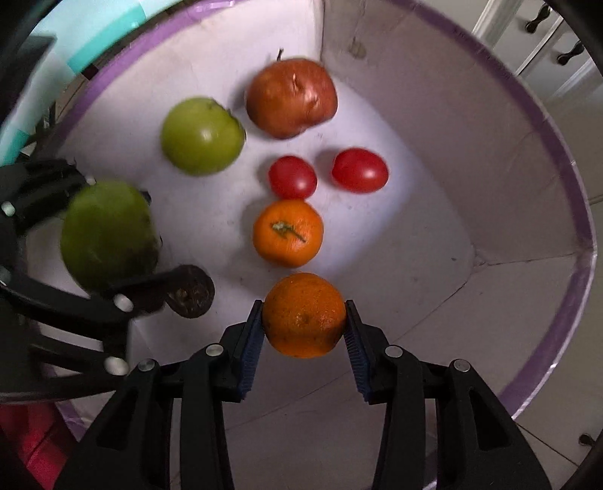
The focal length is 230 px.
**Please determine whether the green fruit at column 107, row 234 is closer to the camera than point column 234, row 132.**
Yep.

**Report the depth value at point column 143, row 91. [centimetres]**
Its depth is about 10.3 centimetres.

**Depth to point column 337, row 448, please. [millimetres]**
It's roughly 92 millimetres from the lens.

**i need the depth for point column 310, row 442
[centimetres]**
The camera is 10.6 centimetres from point column 310, row 442.

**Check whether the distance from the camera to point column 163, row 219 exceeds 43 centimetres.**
Nope.

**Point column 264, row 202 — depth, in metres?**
Roughly 0.169 metres from the viewpoint.

